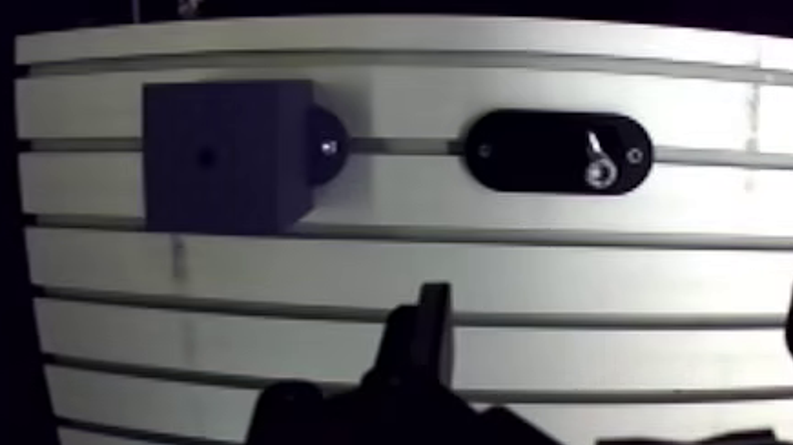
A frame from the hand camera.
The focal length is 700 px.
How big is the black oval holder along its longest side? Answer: around 10.7 centimeters
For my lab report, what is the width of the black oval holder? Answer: around 4.4 centimeters
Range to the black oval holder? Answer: around 38.0 centimeters
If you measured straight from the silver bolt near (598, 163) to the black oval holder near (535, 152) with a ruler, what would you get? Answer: around 3.5 centimeters
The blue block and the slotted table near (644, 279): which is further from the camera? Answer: the slotted table
